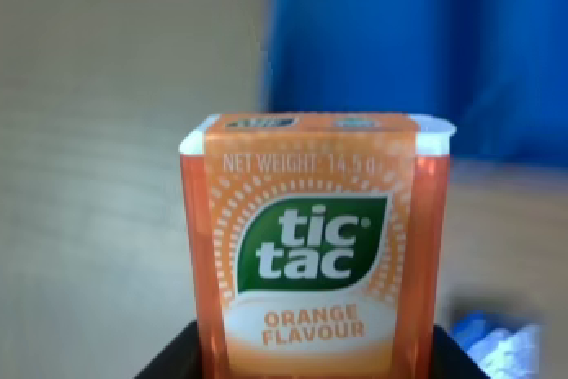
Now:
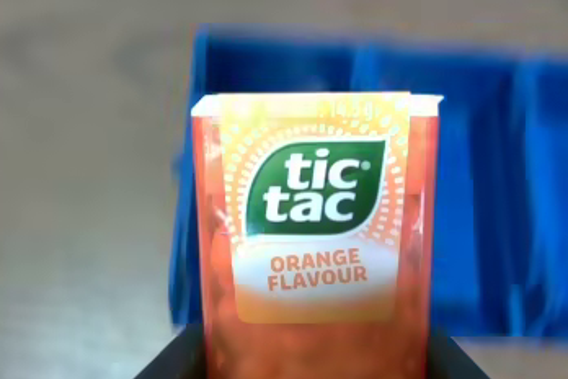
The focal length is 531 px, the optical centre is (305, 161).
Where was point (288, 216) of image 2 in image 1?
moved
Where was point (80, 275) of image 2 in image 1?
[148, 82]
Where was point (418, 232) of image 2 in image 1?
moved
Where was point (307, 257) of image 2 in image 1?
moved
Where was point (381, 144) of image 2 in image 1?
moved
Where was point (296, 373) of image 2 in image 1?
moved
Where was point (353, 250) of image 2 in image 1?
moved
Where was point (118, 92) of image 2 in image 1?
out of view
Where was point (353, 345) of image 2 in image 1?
moved
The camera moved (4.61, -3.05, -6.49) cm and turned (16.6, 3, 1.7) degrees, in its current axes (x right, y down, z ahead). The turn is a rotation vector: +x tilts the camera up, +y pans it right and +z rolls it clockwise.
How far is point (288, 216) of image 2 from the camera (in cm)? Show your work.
Same point in image 1: it moved, so can't triangulate
Depth ≈ 8.0 cm
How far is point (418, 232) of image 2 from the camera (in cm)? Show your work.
Same point in image 1: it moved, so can't triangulate
Depth ≈ 8.2 cm
